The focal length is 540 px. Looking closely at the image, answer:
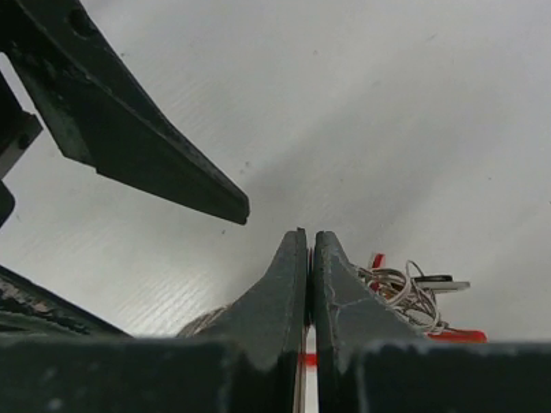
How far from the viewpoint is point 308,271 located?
0.374 ft

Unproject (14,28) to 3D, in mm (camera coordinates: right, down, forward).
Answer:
(-71, -49, 149)

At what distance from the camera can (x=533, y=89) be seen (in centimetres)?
29.0

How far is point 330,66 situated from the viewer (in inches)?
12.57

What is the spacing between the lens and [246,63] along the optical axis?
1.088 ft

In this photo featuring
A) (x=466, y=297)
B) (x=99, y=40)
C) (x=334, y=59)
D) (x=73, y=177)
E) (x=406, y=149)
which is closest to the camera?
(x=99, y=40)

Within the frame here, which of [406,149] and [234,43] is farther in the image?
[234,43]

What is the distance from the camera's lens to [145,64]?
347 millimetres

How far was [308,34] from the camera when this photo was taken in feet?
1.07

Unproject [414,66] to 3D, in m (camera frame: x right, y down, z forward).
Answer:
(0.083, -0.083, 0.308)

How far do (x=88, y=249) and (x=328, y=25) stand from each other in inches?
7.87

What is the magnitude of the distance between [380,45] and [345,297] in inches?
9.90

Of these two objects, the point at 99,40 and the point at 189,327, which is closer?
the point at 99,40

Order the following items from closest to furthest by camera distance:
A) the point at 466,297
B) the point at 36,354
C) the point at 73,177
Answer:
the point at 36,354 → the point at 466,297 → the point at 73,177

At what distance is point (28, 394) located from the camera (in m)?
0.03

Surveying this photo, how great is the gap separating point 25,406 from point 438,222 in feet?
0.90

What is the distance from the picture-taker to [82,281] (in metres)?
0.33

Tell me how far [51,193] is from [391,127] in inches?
8.39

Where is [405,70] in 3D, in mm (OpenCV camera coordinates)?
(77, -81, 309)

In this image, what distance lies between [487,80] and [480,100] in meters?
0.01

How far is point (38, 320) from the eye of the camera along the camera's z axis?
13.7 centimetres

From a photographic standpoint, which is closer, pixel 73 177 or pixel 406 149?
pixel 406 149

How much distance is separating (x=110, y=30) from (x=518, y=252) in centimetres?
29.0
